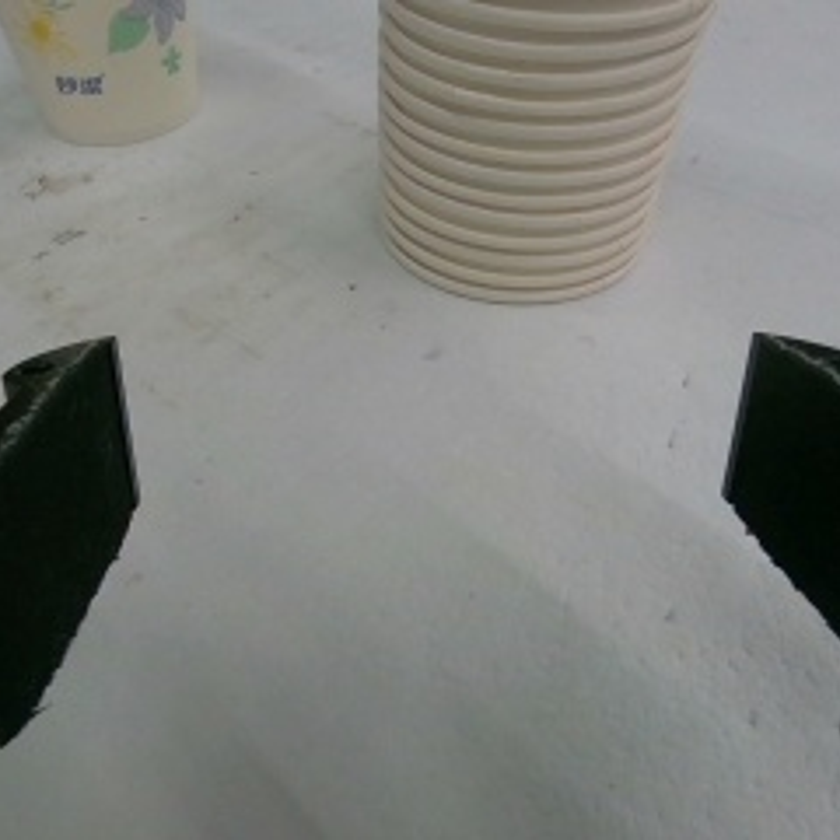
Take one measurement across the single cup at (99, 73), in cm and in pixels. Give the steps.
Actual size ≈ 5.2 cm
Edge pixels: (22, 73), (194, 73)
Size in pixels = 194 - 22 = 172 px
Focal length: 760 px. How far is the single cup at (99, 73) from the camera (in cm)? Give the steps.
Distance from the camera = focal length × actual size / size in pixels = 760 × 5.2 / 172 = 23.0 cm
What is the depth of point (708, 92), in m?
0.259
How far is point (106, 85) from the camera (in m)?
0.229
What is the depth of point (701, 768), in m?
0.109
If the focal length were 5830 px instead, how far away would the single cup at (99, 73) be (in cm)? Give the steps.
Distance from the camera = focal length × actual size / size in pixels = 5830 × 5.2 / 172 = 176.3 cm
